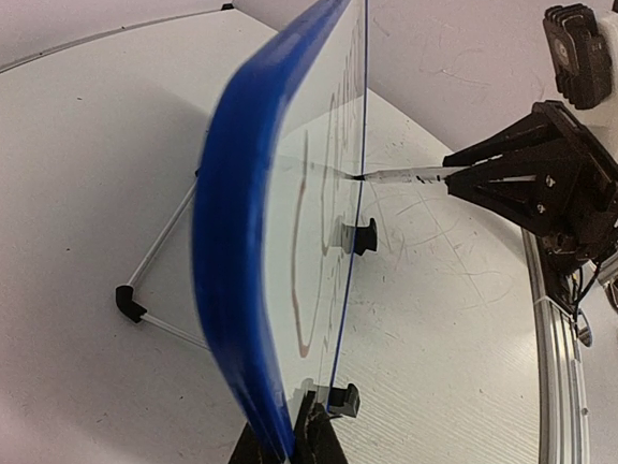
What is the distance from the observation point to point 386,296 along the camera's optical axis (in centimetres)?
32.7

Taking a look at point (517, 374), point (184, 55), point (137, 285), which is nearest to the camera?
point (137, 285)

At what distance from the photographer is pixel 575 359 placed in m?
0.414

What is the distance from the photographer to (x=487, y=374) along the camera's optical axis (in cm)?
32.7

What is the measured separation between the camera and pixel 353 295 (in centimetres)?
30.9

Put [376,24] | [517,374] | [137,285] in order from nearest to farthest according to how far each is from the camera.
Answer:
[137,285], [517,374], [376,24]

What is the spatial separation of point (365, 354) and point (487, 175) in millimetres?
162

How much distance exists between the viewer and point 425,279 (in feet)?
1.214

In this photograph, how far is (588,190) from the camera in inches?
6.93

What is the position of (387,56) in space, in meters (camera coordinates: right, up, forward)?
(0.152, 0.331, 0.628)

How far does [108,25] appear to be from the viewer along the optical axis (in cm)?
40.9

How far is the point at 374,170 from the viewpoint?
452 millimetres

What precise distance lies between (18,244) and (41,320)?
2.34 inches

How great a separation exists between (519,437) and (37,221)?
0.471m

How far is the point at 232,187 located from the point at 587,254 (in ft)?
0.775

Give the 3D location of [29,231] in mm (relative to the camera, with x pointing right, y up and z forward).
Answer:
(-192, 0, 200)

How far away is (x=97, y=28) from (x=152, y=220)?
35.2cm

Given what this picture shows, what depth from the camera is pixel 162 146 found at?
311 millimetres

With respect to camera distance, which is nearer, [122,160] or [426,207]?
[122,160]

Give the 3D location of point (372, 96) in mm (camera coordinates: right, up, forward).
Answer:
(120, 251, 642)

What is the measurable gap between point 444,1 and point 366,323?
0.577m

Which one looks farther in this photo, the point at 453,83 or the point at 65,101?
the point at 453,83

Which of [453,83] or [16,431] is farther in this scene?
[453,83]
